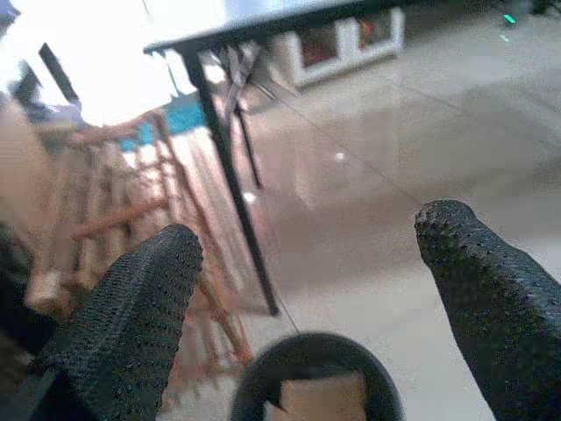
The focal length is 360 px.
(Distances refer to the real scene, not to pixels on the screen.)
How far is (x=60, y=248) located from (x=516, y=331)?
621mm

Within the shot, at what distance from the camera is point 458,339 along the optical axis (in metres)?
0.080

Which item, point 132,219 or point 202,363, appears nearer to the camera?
point 132,219

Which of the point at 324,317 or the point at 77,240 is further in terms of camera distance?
the point at 324,317

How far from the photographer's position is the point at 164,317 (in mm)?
76

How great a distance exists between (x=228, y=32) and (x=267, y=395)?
581 mm

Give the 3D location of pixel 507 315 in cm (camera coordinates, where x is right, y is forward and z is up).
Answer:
(4.1, 6.4, -1.9)

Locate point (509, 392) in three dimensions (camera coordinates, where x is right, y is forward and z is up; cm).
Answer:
(4.1, 6.4, -3.3)

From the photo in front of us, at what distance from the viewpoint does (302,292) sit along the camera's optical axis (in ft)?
3.095

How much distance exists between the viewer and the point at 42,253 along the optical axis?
53.7cm

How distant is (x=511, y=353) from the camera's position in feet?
0.207

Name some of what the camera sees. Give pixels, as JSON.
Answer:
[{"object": "bin", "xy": [263, 373]}]

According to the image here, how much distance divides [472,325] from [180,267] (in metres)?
0.067

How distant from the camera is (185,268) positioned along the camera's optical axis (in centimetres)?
9.2

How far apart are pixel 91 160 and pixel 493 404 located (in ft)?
2.790

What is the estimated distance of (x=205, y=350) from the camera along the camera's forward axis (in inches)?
33.00

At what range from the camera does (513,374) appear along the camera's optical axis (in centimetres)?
6.3

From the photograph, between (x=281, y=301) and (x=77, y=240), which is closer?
(x=77, y=240)
